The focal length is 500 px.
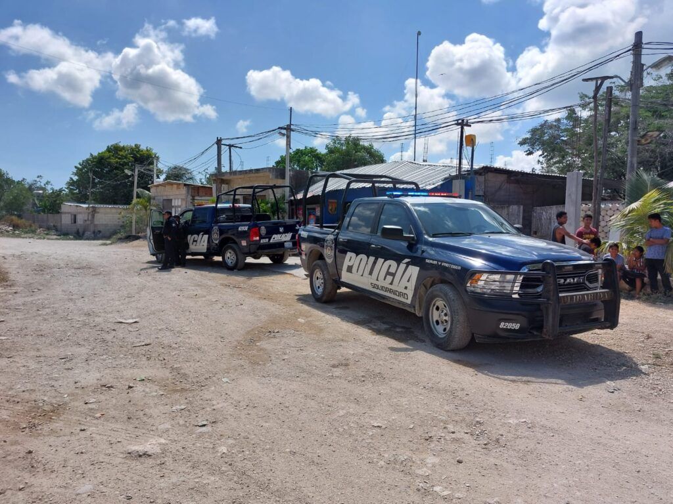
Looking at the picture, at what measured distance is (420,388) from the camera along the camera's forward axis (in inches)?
177

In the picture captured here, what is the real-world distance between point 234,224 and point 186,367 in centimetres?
831

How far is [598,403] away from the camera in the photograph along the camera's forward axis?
4.28m

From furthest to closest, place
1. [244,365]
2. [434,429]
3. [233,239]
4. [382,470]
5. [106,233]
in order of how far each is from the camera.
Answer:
[106,233], [233,239], [244,365], [434,429], [382,470]

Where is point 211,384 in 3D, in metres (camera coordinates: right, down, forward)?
(-1.14, 1.22, 4.64)

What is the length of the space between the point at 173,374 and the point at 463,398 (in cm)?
274

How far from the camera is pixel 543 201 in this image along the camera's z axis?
2238 centimetres

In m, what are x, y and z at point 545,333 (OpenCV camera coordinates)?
(2.09, 0.82, 5.05)

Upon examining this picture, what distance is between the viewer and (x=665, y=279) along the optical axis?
29.5 ft

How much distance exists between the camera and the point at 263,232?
1292 centimetres

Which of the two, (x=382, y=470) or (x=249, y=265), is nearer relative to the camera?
(x=382, y=470)

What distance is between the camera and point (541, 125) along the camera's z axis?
30.9m

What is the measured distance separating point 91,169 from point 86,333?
172 ft

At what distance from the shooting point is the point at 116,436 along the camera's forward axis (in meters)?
3.60

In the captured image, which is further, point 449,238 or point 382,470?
point 449,238

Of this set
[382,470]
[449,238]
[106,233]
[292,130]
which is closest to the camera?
[382,470]

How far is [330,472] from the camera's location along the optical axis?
123 inches

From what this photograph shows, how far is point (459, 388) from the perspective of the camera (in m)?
4.54

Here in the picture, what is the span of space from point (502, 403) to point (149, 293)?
23.2 ft

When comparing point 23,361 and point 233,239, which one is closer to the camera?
point 23,361

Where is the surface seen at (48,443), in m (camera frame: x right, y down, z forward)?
(-1.99, 1.32, 3.49)

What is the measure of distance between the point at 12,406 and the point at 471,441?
3.62 m

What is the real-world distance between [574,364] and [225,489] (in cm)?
393
